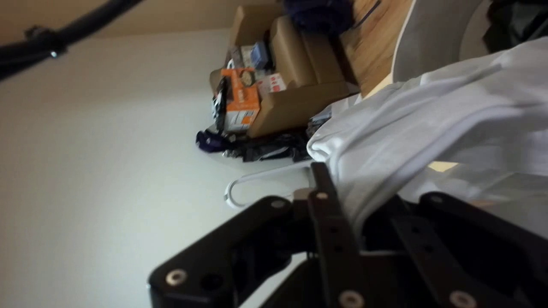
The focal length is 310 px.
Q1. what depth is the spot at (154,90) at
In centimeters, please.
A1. 212.7

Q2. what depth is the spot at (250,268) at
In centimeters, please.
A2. 10.6

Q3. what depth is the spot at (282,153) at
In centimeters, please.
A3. 226.0

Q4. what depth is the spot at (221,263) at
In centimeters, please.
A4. 9.1

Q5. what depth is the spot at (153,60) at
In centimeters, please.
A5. 218.6

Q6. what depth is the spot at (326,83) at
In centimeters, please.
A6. 199.2

